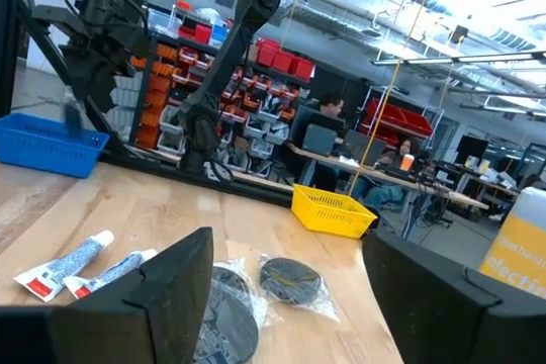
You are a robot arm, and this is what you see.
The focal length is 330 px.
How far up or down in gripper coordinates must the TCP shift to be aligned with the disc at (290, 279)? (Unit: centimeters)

20.3 cm down

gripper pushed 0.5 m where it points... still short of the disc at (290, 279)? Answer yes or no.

no

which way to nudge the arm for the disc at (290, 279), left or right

right

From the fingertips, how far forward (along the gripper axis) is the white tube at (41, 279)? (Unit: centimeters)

14.5 cm

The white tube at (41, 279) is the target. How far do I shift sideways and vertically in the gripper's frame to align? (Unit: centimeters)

20.1 cm to the left, then 12.4 cm down

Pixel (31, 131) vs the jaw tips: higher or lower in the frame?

higher

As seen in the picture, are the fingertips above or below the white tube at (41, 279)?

above

